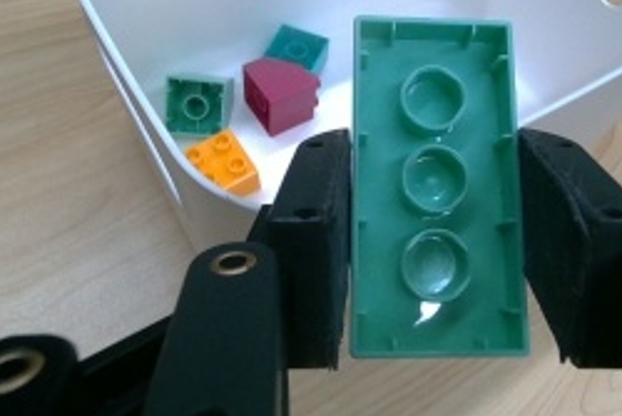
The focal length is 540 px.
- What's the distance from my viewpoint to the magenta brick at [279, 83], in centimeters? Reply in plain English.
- Seen from the camera, the magenta brick at [279, 83] lies at a depth of 29.4 cm.
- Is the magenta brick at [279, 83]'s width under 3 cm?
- Nope.
